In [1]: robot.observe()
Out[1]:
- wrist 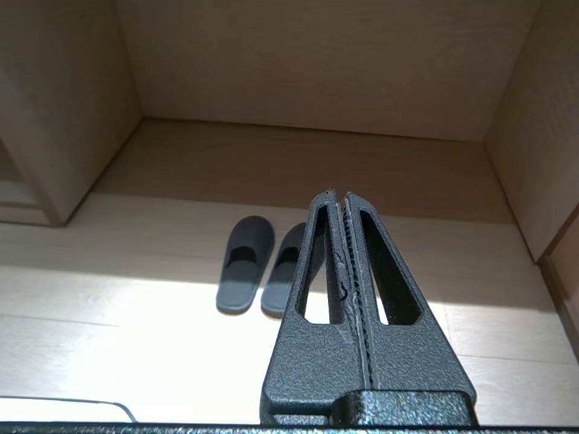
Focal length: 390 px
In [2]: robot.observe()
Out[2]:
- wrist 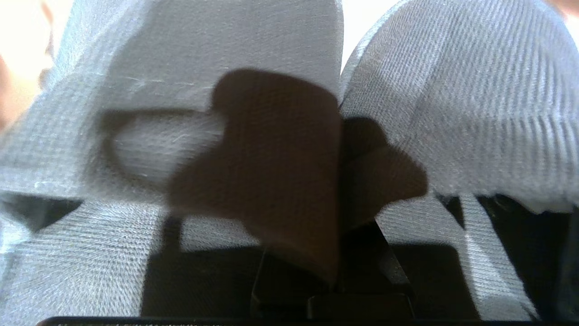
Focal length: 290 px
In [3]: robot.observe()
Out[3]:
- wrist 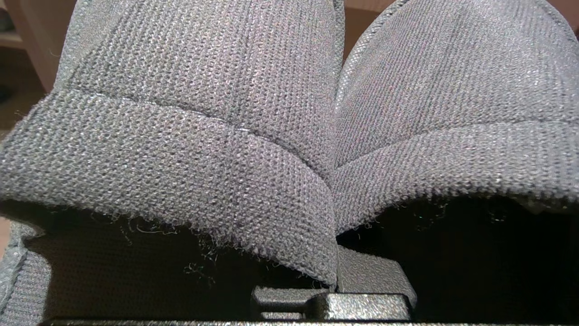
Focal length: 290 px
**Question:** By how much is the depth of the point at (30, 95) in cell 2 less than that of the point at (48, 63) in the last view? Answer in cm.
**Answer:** 29.9 cm

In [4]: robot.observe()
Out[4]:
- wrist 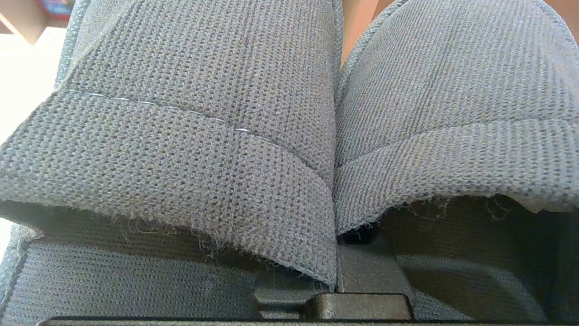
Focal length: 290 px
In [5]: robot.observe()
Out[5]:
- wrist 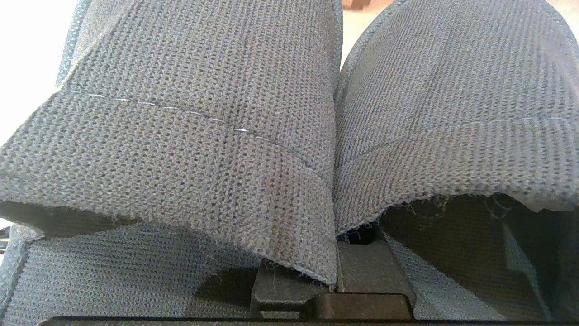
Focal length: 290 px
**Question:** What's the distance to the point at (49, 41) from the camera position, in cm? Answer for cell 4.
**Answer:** Around 74.6 cm

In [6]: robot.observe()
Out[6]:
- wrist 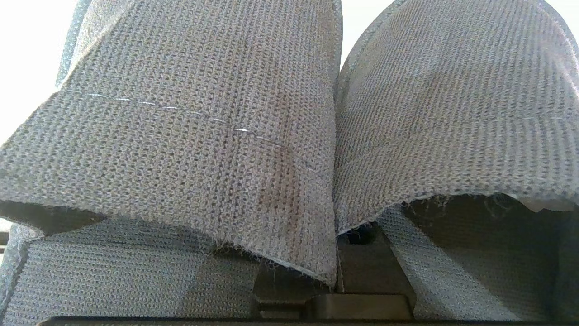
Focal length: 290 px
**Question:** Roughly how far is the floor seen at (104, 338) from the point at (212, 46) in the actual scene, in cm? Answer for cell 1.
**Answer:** Around 84.6 cm

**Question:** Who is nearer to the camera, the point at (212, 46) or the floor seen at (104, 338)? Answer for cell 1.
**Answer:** The floor seen at (104, 338)

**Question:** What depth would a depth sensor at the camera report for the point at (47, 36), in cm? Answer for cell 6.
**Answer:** Around 48.5 cm

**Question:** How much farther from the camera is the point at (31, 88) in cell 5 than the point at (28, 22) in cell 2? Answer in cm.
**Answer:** 19.2 cm

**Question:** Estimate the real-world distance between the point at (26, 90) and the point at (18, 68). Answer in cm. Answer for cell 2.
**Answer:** Around 3.0 cm

